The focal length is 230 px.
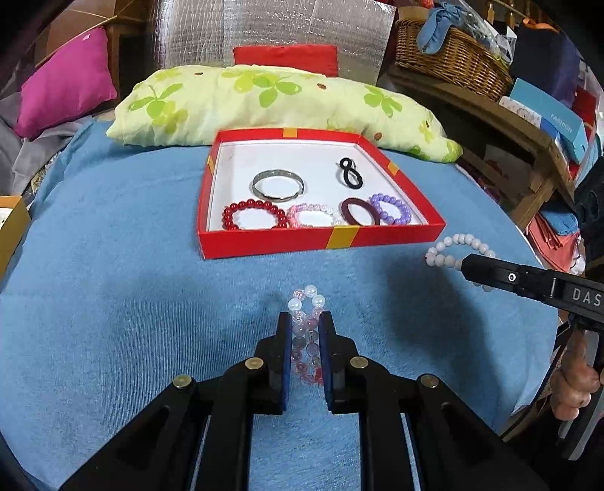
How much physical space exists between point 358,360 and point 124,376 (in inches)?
6.41

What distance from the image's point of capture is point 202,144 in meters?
0.346

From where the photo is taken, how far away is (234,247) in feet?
0.620

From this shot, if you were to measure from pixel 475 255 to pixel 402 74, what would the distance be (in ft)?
3.204

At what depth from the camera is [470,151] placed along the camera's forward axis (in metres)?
0.660

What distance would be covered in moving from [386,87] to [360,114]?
0.783 metres

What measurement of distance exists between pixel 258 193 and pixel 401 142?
1.144ft

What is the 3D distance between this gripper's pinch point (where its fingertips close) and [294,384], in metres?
0.049

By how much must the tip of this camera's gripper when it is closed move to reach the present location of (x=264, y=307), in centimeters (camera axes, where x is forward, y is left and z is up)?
(4.1, 2.8, -0.2)

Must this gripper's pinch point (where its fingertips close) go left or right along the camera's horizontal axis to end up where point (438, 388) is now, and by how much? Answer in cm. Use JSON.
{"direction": "right", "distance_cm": 4.5}

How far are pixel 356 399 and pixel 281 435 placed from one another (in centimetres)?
8.9

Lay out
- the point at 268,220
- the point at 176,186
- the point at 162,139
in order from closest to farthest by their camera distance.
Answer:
the point at 268,220 → the point at 176,186 → the point at 162,139

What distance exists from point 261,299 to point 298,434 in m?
0.105

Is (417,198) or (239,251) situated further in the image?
(417,198)

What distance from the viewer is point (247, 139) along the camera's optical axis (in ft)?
1.163

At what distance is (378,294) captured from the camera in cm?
19.2

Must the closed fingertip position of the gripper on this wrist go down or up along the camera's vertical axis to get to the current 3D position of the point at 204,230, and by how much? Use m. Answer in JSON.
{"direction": "up", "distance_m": 0.059}

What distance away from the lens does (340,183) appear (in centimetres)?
29.6

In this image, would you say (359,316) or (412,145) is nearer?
(359,316)

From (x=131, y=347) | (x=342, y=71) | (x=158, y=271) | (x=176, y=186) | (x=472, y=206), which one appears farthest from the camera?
(x=342, y=71)

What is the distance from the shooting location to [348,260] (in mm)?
213

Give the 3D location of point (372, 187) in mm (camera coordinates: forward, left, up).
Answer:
(304, -100, 100)

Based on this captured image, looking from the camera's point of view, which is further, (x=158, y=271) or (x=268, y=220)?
(x=268, y=220)

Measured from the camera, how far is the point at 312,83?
13.23 inches

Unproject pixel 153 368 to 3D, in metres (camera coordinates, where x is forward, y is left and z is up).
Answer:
(0.126, 0.106, -0.078)

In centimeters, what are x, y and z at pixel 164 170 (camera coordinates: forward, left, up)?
(28.9, 20.9, 13.6)

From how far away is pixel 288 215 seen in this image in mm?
235
